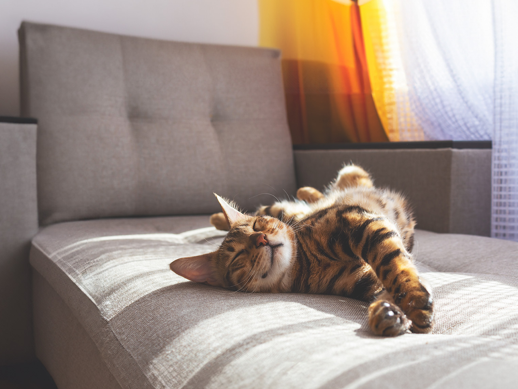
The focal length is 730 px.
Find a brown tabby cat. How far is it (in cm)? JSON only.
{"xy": [325, 251], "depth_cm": 129.6}
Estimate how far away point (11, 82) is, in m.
2.120
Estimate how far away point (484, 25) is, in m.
1.902
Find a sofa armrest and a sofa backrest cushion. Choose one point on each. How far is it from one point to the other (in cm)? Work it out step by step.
Sofa armrest: at (416, 176), depth: about 179.3 cm
Sofa backrest cushion: at (151, 124), depth: about 193.6 cm
Gap across the image: about 67.1 cm
Depth gap = 193.6 - 179.3 = 14.3 cm
Total distance = sqrt(gap across the image^2 + depth gap^2) = sqrt(67.1^2 + 14.3^2) = 68.6 cm
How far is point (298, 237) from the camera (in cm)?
132.5
